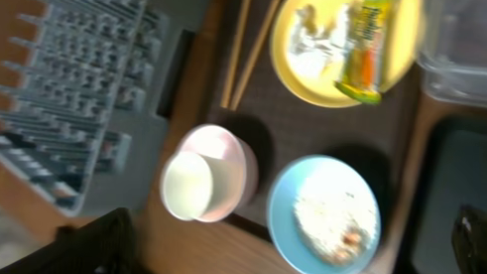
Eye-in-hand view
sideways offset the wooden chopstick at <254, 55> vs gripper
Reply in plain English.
The TCP must translate sideways to align with the wooden chopstick at <254, 55>, by 5.0 cm left.
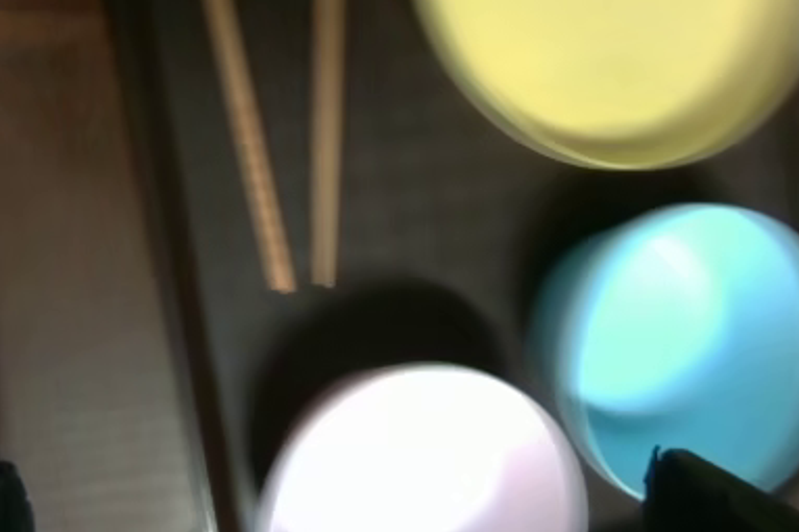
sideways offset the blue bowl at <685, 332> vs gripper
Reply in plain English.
The TCP must translate sideways to align with the blue bowl at <685, 332>, by 16.7 cm right.
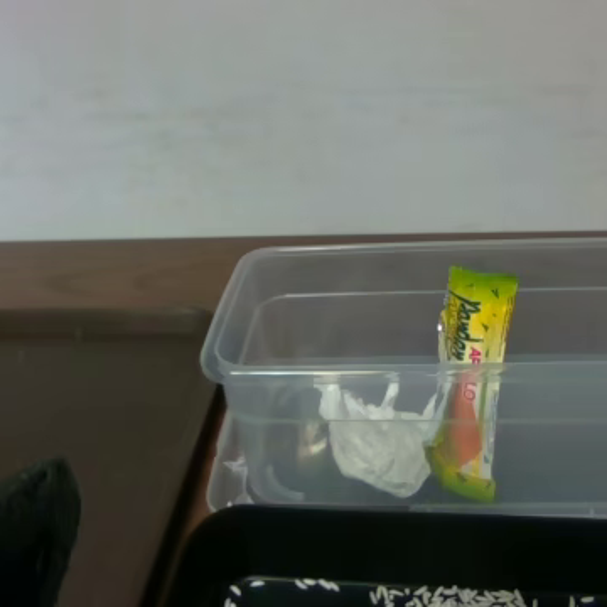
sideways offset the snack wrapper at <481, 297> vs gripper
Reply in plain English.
The TCP must translate sideways to align with the snack wrapper at <481, 297>, by 8.5 cm right.
